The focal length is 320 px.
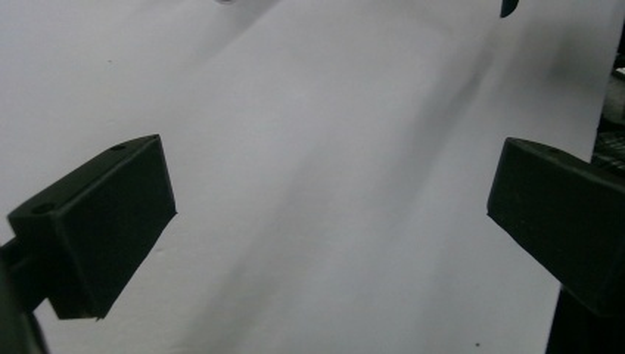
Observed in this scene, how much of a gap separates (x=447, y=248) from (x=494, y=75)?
150 mm

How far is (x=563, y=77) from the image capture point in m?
0.256

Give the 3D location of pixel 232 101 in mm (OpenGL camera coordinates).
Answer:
(-50, 48, -200)

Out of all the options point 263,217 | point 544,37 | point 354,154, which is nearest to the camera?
point 263,217

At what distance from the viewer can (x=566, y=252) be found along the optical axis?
0.070m

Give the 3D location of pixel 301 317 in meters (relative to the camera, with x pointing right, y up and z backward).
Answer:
(-0.005, -0.067, -0.151)

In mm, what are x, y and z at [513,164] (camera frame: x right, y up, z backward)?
(52, 3, -82)

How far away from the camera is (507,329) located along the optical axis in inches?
6.41

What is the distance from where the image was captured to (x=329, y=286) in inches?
6.27

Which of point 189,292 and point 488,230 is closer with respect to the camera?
point 189,292

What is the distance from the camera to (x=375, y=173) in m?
0.192

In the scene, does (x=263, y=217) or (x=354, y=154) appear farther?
(x=354, y=154)

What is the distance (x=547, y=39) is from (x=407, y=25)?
5.09 inches

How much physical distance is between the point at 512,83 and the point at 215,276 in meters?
0.251

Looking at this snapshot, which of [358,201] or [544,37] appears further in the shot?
[544,37]

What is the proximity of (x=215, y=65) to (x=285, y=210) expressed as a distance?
110mm

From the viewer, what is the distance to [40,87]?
0.606 feet

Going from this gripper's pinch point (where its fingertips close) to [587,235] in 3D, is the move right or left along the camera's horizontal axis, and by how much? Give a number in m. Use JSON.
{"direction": "right", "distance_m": 0.052}

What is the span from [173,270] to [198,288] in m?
0.015

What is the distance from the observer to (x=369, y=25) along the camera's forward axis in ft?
0.817

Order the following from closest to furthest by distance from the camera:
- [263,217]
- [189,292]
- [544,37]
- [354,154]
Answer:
[189,292]
[263,217]
[354,154]
[544,37]

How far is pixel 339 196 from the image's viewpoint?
0.182 m

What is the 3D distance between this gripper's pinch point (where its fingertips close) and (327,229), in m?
0.072

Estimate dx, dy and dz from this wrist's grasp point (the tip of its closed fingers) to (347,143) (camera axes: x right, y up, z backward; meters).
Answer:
(0.017, 0.016, -0.090)

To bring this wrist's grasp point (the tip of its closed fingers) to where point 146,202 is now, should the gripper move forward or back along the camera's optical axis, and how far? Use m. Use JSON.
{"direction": "back", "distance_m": 0.030}

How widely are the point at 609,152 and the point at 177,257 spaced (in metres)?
0.341

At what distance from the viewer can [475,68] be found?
245 millimetres
